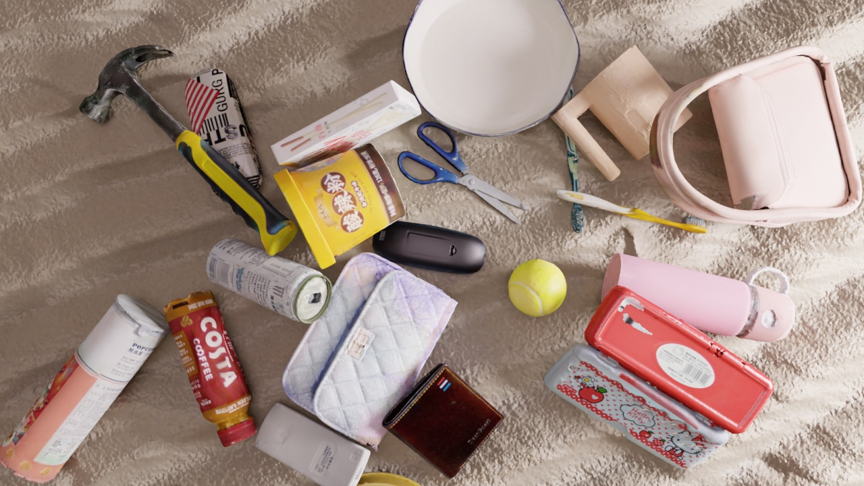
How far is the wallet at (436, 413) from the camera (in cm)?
69.1
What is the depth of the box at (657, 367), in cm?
67.7
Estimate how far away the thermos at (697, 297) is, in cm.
70.0
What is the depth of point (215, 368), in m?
0.68
